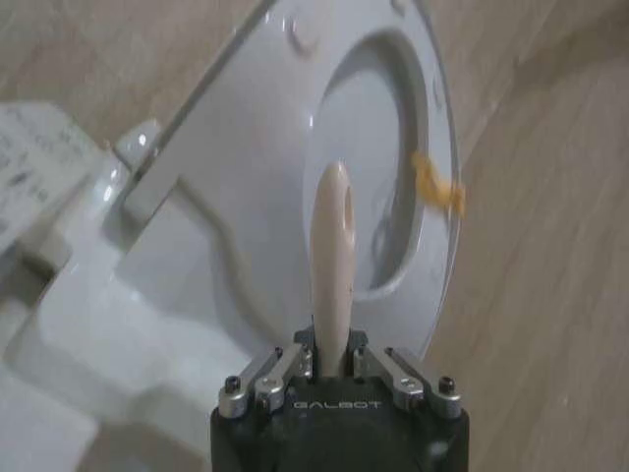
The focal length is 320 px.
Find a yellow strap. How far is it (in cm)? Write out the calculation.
Location: (442, 194)
Edge pixels: (415, 171), (464, 210)
Size in the image = sqrt((464 - 415)**2 + (210 - 171)**2) = 63 px
Physical size ~ 9.2 cm
Distance = focal length * physical size / size in the image = 320 * 9.2 / 63 = 46.7 cm
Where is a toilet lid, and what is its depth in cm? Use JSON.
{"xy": [307, 83], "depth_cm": 30.6}
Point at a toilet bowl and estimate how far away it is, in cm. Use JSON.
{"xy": [182, 280], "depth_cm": 31.7}
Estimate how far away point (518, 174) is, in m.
0.835
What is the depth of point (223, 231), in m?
0.315
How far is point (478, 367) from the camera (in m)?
0.654
